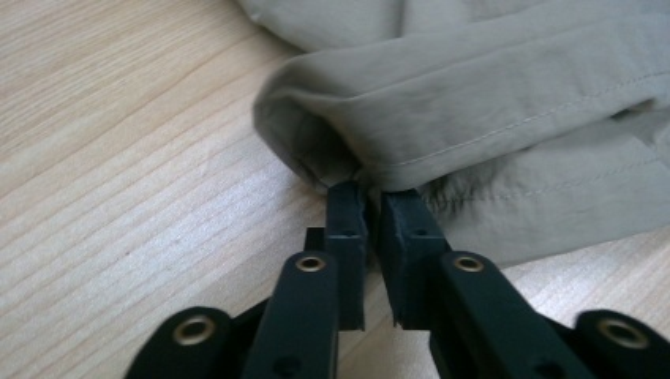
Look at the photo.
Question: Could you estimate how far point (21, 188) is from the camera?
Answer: 116 mm

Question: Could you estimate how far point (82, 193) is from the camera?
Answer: 116 mm

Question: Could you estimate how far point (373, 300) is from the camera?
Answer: 100 mm

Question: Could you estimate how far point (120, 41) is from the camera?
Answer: 139 mm

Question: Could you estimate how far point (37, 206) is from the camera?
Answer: 114 mm

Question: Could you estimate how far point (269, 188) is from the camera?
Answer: 119 mm

